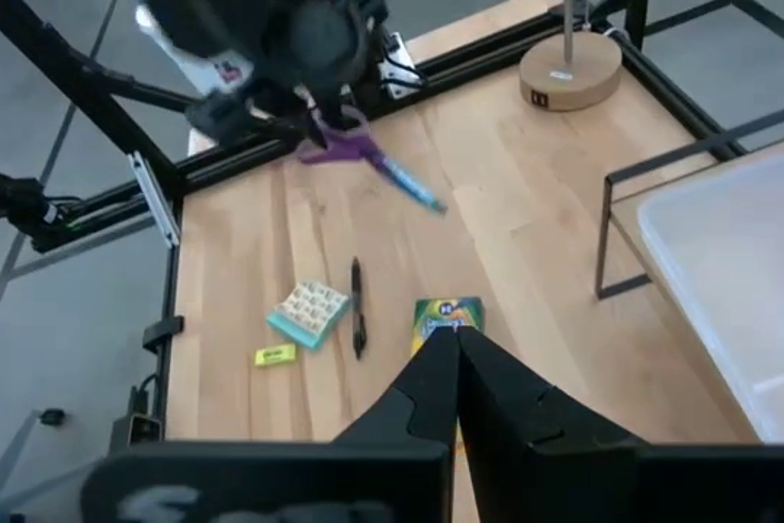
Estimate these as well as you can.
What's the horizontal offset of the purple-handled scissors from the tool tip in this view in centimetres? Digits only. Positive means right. -6.0
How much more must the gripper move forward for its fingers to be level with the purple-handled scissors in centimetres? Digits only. 33.4
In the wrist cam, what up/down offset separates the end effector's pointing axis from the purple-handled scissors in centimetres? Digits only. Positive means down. -0.7
